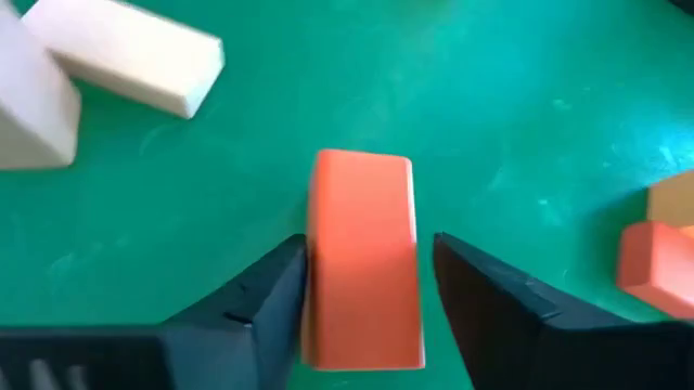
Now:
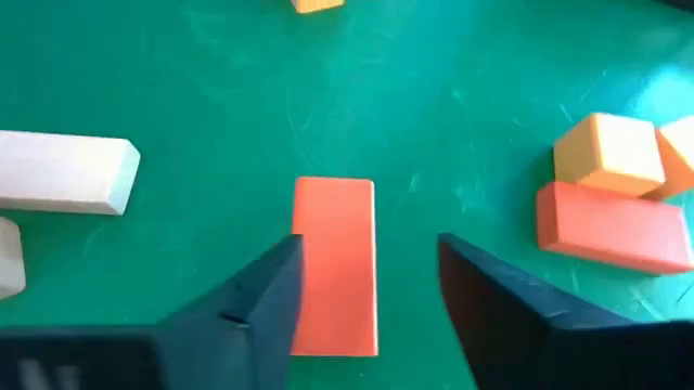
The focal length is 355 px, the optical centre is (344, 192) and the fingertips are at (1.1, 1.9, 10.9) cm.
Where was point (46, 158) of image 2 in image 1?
[129, 34]
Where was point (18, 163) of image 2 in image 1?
[94, 30]
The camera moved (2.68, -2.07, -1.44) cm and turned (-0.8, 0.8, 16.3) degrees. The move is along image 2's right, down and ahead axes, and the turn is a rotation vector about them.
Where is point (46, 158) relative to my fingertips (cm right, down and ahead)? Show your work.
In image 1: (129, 34)
Lens distortion: small
Without the rotation = (129, 34) rotated by (0.8, -0.8, -16.3) degrees = (84, 95)
Shift in y = 95 - 158 = -63 px
Pixels from centre = 95 - 192 = -97 px
Depth = (focal length · move down - pixels from centre · move ahead) / shift = (355 · (-2.07) - (-97) · (-1.44)) / (-63) = (-734.85 - 139.68) / (-63) = -874.53 / (-63) = 13.9 cm
Right of the camera ≈ -11.9 cm
Down from the camera ≈ -1.3 cm
From the fingertips = (right, down, depth) - fingertips = (-11.9, -1.3, 13.9) - (1.1, 1.9, 10.9) = (-13.0, -3.2, 3.0) cm
Between the fingers? no
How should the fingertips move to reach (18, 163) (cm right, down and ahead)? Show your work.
In image 1: (94, 30)
Lens distortion: small
Without the rotation = (94, 30) rotated by (0.8, -0.8, -16.3) degrees = (48, 101)
Shift in y = 101 - 163 = -62 px
Pixels from centre = 101 - 192 = -91 px
Depth = (focal length · move down - pixels from centre · move ahead) / shift = (355 · (-2.07) - (-91) · (-1.44)) / (-62) = (-734.85 - 131.04) / (-62) = -865.89 / (-62) = 14.0 cm
Right of the camera ≈ -13.1 cm
Down from the camera ≈ -1.2 cm
From the fingertips = (right, down, depth) - fingertips = (-13.1, -1.2, 14.0) - (1.1, 1.9, 10.9) = (-14.2, -3.1, 3.1) cm
Between the fingers? no
